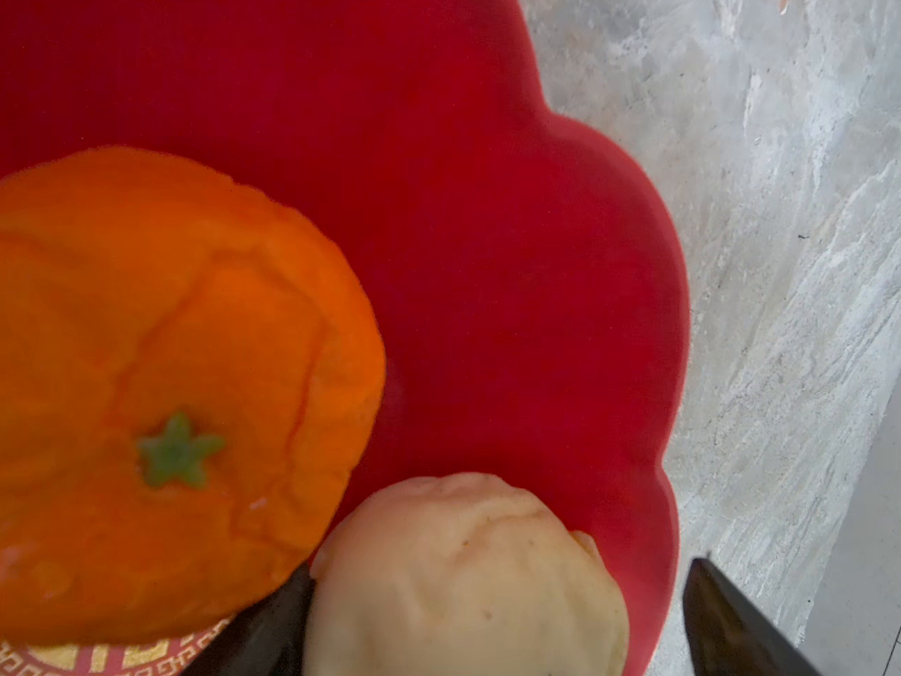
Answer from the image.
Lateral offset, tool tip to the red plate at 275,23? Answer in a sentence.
The off-center distance of the red plate at 275,23 from the gripper centerline is 37 mm to the left.

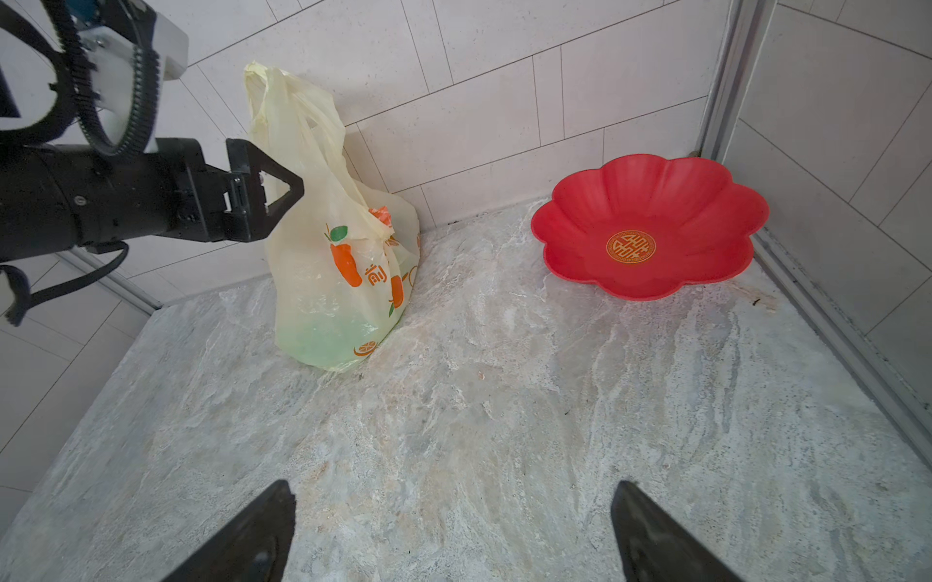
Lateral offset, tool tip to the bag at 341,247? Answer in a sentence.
The off-center distance of the bag at 341,247 from the gripper centerline is 151 mm to the left.

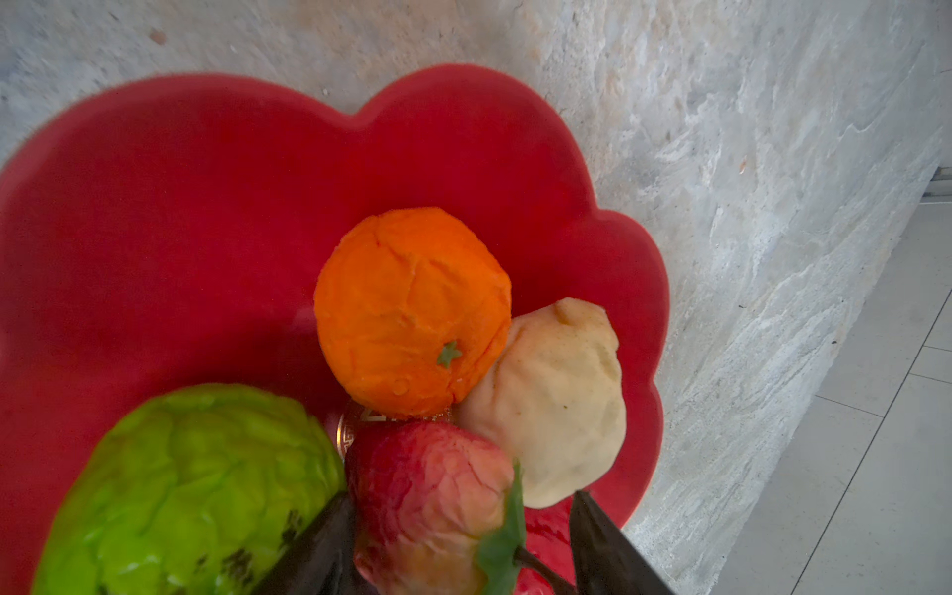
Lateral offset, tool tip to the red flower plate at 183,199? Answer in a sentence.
The off-center distance of the red flower plate at 183,199 from the gripper centerline is 74 mm to the left.

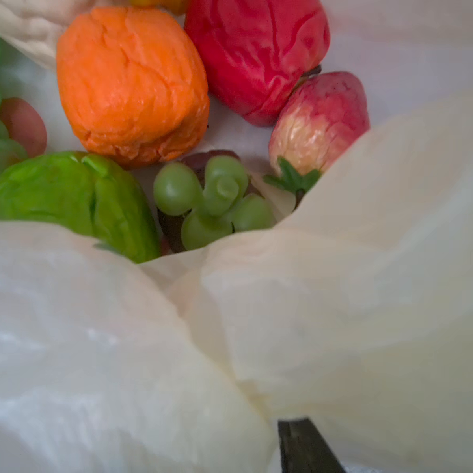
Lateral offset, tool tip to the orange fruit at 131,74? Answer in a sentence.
The off-center distance of the orange fruit at 131,74 from the gripper centerline is 39 mm to the left.

